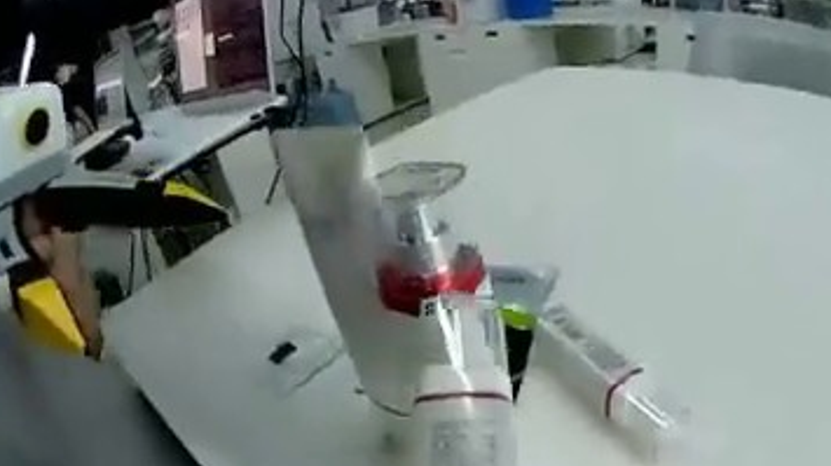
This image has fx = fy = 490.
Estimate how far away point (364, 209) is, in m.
0.193
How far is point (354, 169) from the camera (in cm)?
18.4
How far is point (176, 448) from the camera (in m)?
0.315
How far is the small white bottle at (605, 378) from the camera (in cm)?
28.9
